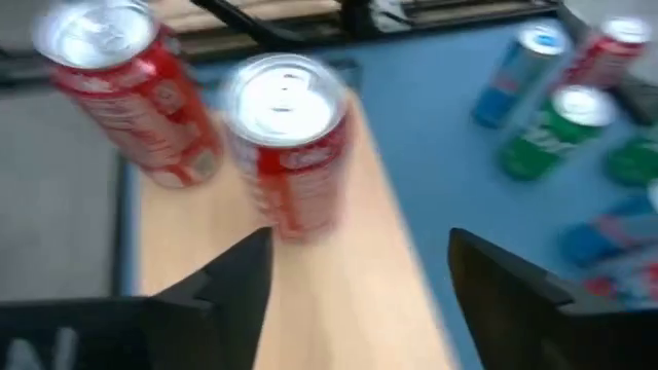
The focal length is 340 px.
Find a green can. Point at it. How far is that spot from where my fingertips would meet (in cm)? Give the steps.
Where the fingertips would meet: at (364, 244), depth ≈ 10.9 cm
Green can: at (577, 113), depth ≈ 33.8 cm
Forward = object depth - fingertip depth = 33.8 - 10.9 = 22.9 cm
Right of the fingertips ≈ 24.0 cm
Down from the fingertips ≈ -9.5 cm
Straight-line distance = sqrt(forward^2 + right^2 + down^2) = sqrt(22.9^2 + 24.0^2 + (-9.5)^2) = 34.5 cm
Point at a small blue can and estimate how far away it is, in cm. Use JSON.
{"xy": [538, 46], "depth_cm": 36.9}
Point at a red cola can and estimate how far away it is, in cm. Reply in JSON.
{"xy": [284, 93], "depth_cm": 15.4}
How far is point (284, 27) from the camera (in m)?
0.549
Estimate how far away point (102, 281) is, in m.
0.371
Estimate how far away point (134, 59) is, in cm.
16.3
